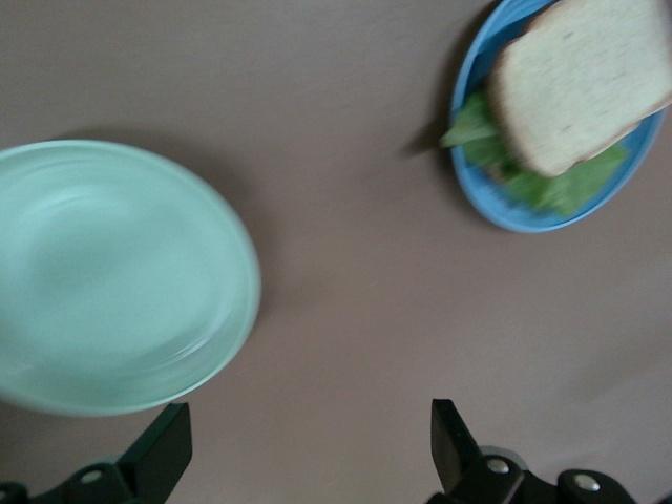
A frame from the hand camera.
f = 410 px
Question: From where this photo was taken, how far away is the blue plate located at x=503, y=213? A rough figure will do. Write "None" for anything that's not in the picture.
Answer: About 34cm.

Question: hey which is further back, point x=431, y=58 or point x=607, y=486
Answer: Point x=431, y=58.

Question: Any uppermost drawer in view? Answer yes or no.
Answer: No.

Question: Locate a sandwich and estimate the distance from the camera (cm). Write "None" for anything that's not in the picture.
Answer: x=578, y=79, 27cm

